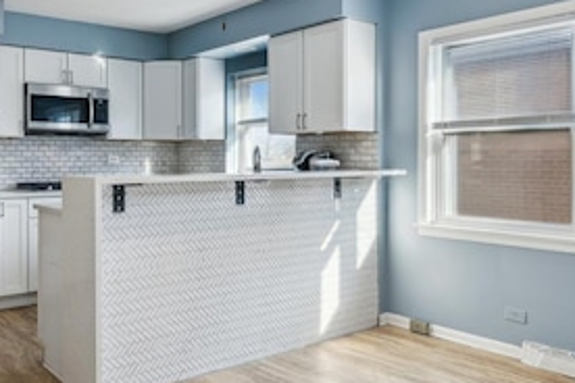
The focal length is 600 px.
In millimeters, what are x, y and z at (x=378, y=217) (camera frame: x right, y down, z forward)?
(639, 182, 4551)

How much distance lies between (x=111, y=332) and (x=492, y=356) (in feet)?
7.78

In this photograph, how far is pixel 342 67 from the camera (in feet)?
14.1

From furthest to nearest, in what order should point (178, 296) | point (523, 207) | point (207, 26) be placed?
point (207, 26), point (523, 207), point (178, 296)

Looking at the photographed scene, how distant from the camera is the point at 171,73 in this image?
19.6ft

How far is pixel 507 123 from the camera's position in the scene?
4.01 m

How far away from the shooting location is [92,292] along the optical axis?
280 cm

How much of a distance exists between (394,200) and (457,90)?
894 millimetres

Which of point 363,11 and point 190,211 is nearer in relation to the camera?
point 190,211

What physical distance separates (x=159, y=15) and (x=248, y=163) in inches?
65.4

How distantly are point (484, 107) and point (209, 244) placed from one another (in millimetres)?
2076

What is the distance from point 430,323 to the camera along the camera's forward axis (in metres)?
4.39

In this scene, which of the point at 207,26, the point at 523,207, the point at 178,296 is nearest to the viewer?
the point at 178,296

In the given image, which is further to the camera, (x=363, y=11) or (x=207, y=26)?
(x=207, y=26)

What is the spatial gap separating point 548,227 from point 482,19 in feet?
4.52

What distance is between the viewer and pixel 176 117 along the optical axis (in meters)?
6.01

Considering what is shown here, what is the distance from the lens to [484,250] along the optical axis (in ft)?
13.4

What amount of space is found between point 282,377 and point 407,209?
5.32ft

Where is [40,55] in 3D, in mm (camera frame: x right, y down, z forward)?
(-2255, -1245, 5234)

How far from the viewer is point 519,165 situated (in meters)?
4.03

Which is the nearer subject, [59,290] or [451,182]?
[59,290]

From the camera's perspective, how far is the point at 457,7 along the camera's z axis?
4170 millimetres

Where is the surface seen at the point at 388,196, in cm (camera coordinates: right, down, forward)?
(72, 3, 461)
